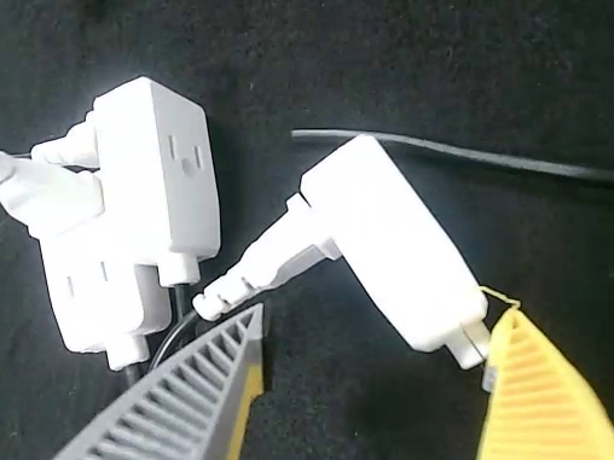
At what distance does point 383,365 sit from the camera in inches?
5.62

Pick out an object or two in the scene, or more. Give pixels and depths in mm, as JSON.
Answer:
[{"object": "white two-prong plug", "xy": [387, 244], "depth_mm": 128}, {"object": "corded white plug", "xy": [44, 184], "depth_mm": 147}]

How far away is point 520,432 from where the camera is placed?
0.088 metres

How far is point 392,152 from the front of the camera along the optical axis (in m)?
0.155

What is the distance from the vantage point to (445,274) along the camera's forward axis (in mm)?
123

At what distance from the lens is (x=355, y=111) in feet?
0.531

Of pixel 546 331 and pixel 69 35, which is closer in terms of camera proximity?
pixel 546 331

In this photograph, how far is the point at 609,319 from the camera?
13.0 centimetres

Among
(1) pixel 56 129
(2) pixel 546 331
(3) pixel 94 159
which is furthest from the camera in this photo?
(1) pixel 56 129

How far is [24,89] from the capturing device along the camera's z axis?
0.207 m

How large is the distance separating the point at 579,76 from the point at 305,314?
95 mm

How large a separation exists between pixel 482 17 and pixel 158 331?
0.130 metres

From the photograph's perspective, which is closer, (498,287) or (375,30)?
(498,287)

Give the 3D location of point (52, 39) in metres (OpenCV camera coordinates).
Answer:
(-0.097, -0.072, 0.208)

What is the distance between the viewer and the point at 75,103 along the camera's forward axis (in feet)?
0.649

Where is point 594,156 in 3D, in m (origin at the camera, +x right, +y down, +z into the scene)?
(0.071, -0.018, 0.138)

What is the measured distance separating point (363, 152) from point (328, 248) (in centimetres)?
2.5

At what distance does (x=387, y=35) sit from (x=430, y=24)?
1.3cm
